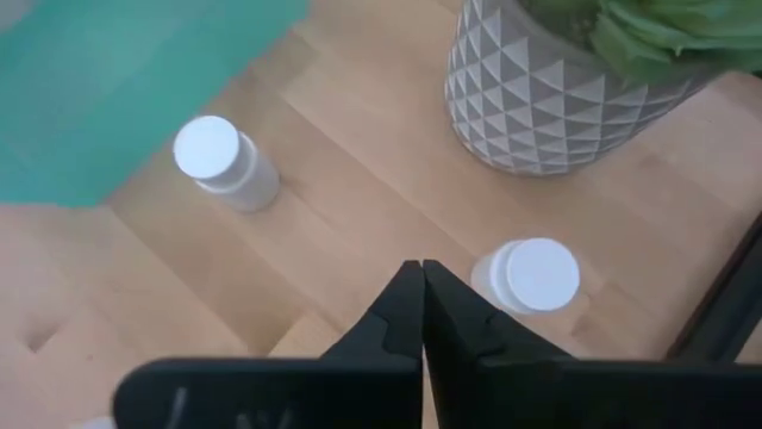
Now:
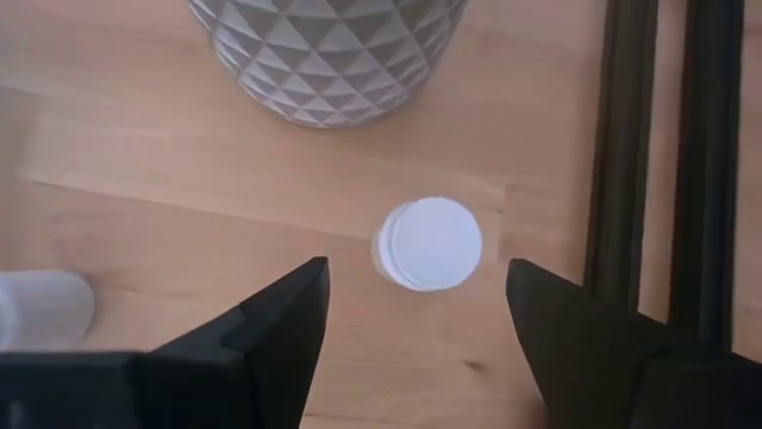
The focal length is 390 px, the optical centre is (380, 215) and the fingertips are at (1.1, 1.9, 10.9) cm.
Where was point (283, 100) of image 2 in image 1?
[477, 128]
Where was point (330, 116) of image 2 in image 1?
[501, 155]
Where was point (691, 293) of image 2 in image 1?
out of view
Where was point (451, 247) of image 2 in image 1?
[552, 279]
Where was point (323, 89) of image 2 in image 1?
[513, 133]
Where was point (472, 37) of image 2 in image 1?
[638, 154]
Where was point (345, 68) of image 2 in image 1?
[540, 126]
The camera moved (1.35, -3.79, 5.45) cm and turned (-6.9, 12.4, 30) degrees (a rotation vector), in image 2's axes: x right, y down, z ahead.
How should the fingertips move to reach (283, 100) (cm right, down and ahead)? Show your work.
Match in image 1: (477, 128)
Lens distortion: small
With the camera's turn undone = (477, 128) rotated by (6.9, -12.4, -30) degrees = (327, 64)
Shift in x = 327 - 283 = 44 px
Pixels from centre = 327 - 380 = -53 px
Depth = (focal length * move right - pixels from centre * move ahead) / shift = (390 * 1.35 - (-53) * 5.45) / 44 = (526.5 - (-288.85)) / 44 = 815.35 / 44 = 18.5 cm
Right of the camera = (x - centre x) * depth / focal length = (283 - 380) * 18.5 / 390 = -4.6 cm
Down from the camera = (y - centre y) * depth / focal length = (100 - 215) * 18.5 / 390 = -5.5 cm
Offset = (right, down, depth) - fingertips = (-4.6, -5.5, 18.5) - (1.1, 1.9, 10.9) = (-5.7, -7.4, 7.6) cm
If I closed now, would that point be between the fingertips? no
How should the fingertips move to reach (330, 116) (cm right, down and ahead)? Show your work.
Match in image 1: (501, 155)
Lens distortion: small
With the camera's turn undone = (501, 155) rotated by (6.9, -12.4, -30) degrees = (361, 79)
Shift in y = 79 - 116 = -37 px
Pixels from centre = 79 - 215 = -136 px
Depth = (focal length * move down - pixels from centre * move ahead) / shift = (390 * (-3.79) - (-136) * 5.45) / (-37) = (-1478.1 - (-741.2)) / (-37) = -736.9 / (-37) = 19.9 cm
Right of the camera = (x - centre x) * depth / focal length = (330 - 380) * 19.9 / 390 = -2.6 cm
Down from the camera = (y - centre y) * depth / focal length = (116 - 215) * 19.9 / 390 = -5.1 cm
Offset = (right, down, depth) - fingertips = (-2.6, -5.1, 19.9) - (1.1, 1.9, 10.9) = (-3.7, -7.0, 9.0) cm
If I closed now, would that point be between the fingertips? no
